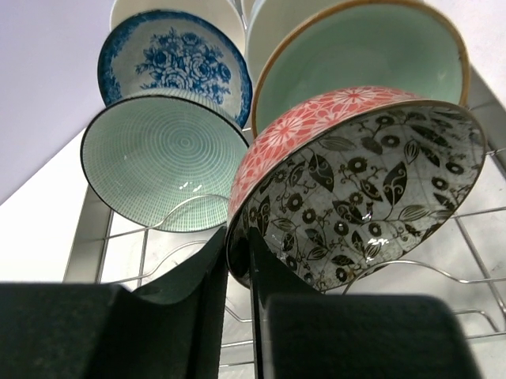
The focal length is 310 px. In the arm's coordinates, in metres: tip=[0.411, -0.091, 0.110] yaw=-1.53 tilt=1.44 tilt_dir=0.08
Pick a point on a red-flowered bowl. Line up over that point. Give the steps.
Red-flowered bowl: at (356, 189)
Going straight down, the gripper lands at: (287, 284)
Offset right in the picture ≈ 0.058 m
Offset up in the picture ≈ 0.031 m
Picture right, in the arm's axes = (cos(yaw), sin(yaw)) = (cos(-1.53), sin(-1.53)) = (0.041, -0.999)
Picture up, in the arm's axes = (-sin(yaw), cos(yaw)) = (0.999, 0.041)
Move = offset right × picture right + offset up × picture up = 0.058 × (0.041, -0.999) + 0.031 × (0.999, 0.041) = (0.033, -0.057) m
Target = tip + move = (0.411, -0.091) + (0.033, -0.057) = (0.444, -0.148) m
Distance to move = √(0.033² + (-0.057)²) = 0.066 m
Lined up to begin with (within 0.02 m)? 0.066 ≥ 0.02, so no
